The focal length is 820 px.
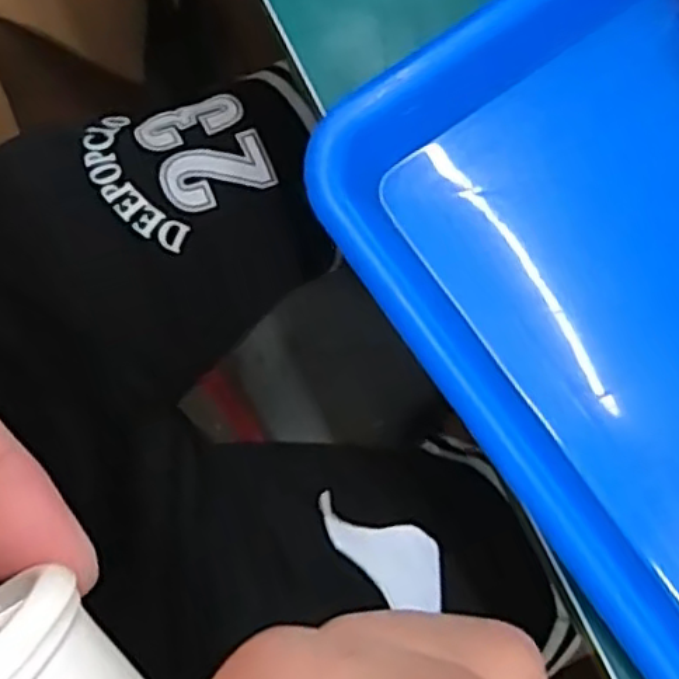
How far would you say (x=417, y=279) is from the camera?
0.272m

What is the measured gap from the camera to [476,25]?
258 mm

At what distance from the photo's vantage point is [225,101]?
50.5 cm

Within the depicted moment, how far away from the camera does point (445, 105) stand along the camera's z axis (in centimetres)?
27.3

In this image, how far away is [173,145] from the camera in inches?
19.41

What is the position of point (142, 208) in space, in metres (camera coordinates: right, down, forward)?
(-0.111, -0.076, 0.473)

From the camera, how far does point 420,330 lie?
0.862ft

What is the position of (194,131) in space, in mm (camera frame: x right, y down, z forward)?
(-87, -127, 494)

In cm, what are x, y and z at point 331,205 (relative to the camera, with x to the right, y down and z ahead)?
(-0.2, -4.3, 25.6)

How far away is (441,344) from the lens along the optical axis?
266mm

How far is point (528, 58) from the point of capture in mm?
272

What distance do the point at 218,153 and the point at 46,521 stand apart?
1.159ft

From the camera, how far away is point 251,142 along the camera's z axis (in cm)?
49.1
